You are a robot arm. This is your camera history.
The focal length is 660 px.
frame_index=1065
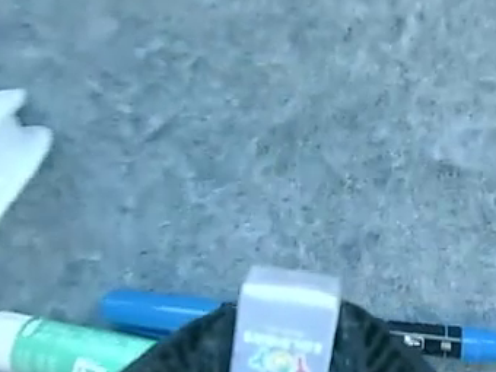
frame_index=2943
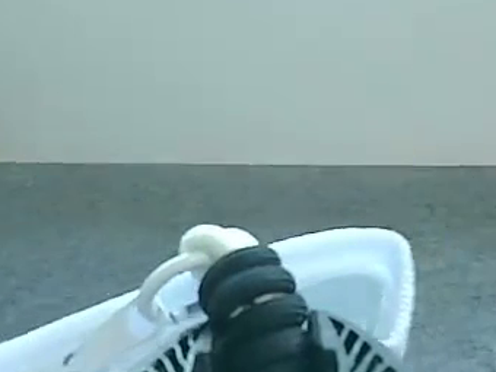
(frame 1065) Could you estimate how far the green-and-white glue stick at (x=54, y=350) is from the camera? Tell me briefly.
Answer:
218 mm, roughly.
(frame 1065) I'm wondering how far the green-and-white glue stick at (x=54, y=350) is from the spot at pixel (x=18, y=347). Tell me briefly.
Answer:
Roughly 13 mm in a straight line.
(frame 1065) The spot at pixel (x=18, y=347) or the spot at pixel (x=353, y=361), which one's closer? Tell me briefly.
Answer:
The spot at pixel (x=353, y=361) is the nearer one.
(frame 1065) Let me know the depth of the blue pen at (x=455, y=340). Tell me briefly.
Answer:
It's about 188 mm away.
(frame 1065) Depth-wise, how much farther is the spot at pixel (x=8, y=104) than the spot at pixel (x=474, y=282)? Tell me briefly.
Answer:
Looks like 29 mm.
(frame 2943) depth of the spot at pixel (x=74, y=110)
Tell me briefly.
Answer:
The spot at pixel (x=74, y=110) sits about 564 mm away.
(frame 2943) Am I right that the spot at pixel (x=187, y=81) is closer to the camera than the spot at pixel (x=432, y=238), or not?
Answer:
no
